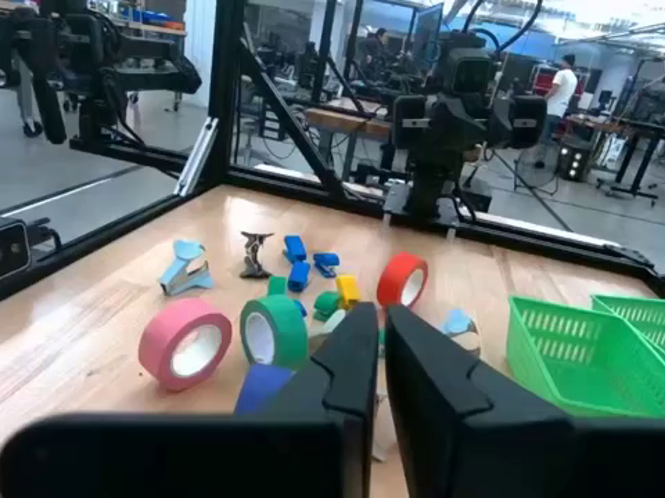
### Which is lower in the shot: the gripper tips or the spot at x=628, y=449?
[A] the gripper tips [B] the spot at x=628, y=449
[B]

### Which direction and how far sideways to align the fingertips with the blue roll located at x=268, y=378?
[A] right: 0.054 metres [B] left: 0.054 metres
[B]

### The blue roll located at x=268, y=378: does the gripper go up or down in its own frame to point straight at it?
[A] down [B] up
[A]

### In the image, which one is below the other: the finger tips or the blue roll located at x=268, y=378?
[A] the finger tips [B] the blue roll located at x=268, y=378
[B]

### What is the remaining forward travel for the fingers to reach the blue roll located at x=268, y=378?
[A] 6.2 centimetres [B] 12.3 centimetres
[B]

